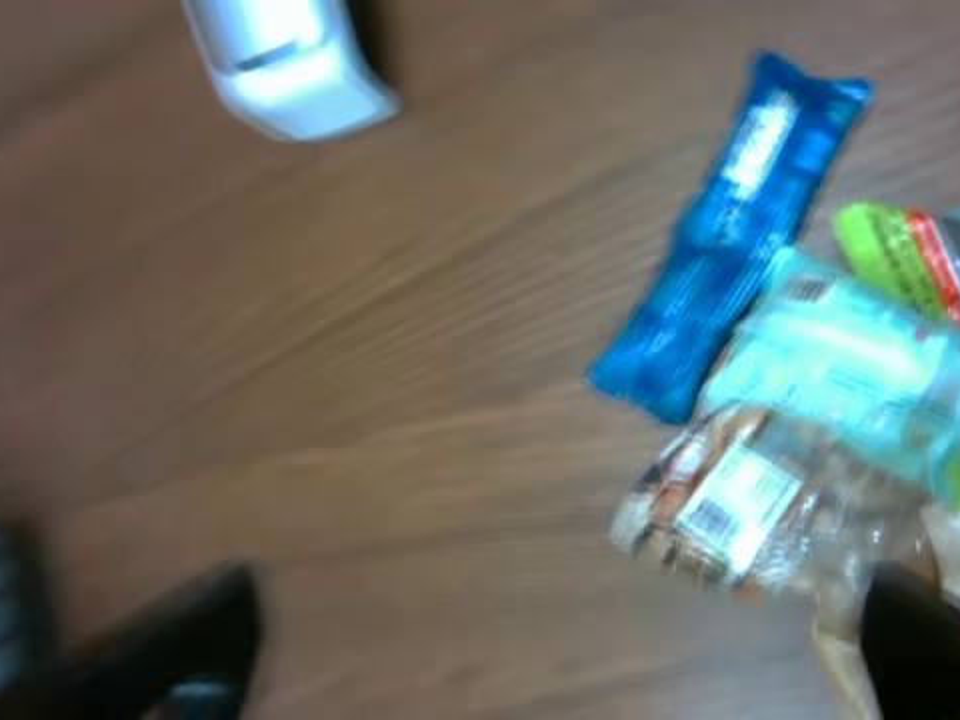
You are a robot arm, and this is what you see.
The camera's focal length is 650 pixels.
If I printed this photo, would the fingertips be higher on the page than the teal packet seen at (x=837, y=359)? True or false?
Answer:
false
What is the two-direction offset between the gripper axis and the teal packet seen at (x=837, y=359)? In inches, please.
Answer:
4.6 inches right; 1.7 inches down
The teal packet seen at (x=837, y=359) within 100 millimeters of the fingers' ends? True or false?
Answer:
false
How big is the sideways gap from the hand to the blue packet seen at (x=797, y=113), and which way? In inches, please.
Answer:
4.4 inches right
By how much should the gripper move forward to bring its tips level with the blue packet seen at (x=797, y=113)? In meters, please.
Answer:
0.259 meters
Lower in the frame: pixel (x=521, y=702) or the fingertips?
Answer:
pixel (x=521, y=702)
